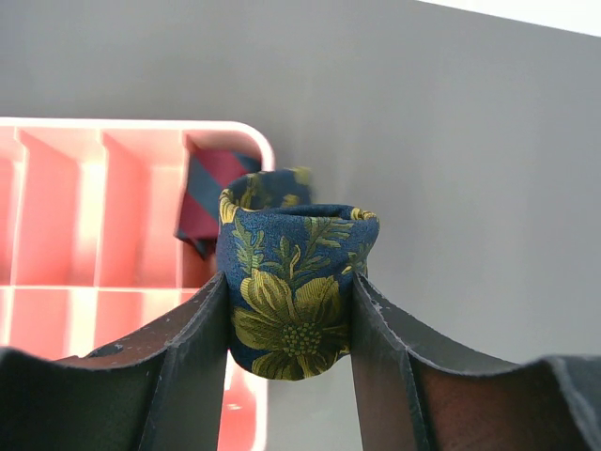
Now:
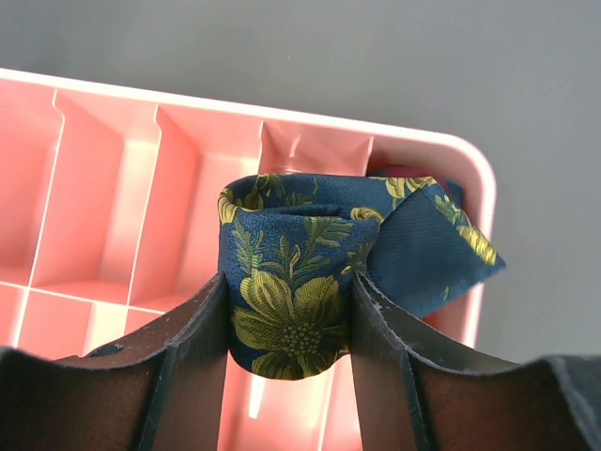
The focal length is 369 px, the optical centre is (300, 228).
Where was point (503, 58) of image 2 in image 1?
[314, 61]
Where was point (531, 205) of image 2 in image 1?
[349, 170]
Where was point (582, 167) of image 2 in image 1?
[384, 137]
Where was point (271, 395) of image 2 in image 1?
hidden
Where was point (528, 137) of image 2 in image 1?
[340, 119]
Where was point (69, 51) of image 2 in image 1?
out of view
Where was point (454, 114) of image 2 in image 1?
[281, 108]
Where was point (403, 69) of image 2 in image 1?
[236, 78]
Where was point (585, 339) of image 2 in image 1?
[404, 269]
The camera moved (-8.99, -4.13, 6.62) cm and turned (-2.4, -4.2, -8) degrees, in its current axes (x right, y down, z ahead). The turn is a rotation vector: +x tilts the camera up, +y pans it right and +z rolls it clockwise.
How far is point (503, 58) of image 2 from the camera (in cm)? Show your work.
Same point in image 1: (314, 61)
Lens distortion: small
Corrected for the turn = (314, 61) rotated by (2.4, 4.2, 8) degrees = (367, 46)
Shift in x = 367 - 503 = -136 px
Pixels from centre = 367 - 300 = 67 px
Depth = (focal length * move right - pixels from centre * move ahead) / shift = (369 * (-8.99) - 67 * 6.62) / (-136) = (-3317.31 - 443.54) / (-136) = -3760.85 / (-136) = 27.7 cm
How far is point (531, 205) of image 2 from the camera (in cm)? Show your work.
Same point in image 1: (349, 170)
Lens distortion: small
Corrected for the turn = (349, 170) rotated by (2.4, 4.2, 8) degrees = (386, 163)
Shift in x = 386 - 531 = -145 px
Pixels from centre = 386 - 300 = 86 px
Depth = (focal length * move right - pixels from centre * move ahead) / shift = (369 * (-8.99) - 86 * 6.62) / (-145) = (-3317.31 - 569.32) / (-145) = -3886.63 / (-145) = 26.8 cm
